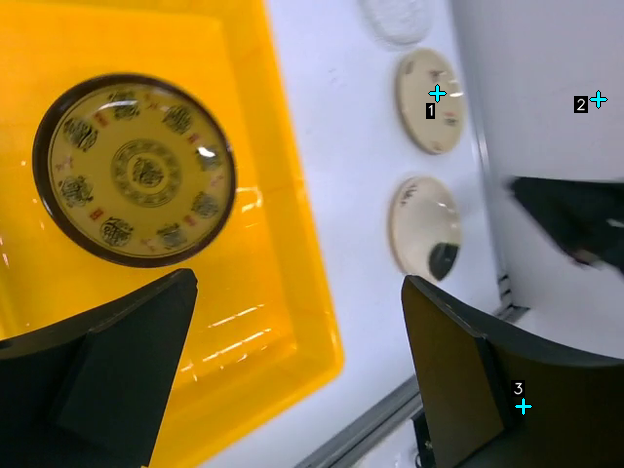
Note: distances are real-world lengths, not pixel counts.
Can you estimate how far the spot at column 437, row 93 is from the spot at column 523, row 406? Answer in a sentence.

Going straight from the spot at column 523, row 406 to the spot at column 437, row 93 covers 23.6 inches.

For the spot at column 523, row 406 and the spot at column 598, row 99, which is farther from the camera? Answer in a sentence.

Depth comparison of the spot at column 523, row 406 and the spot at column 598, row 99: the farther is the spot at column 598, row 99.

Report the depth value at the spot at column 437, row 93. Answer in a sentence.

Measured from the camera, the spot at column 437, row 93 is 23.0 inches away.

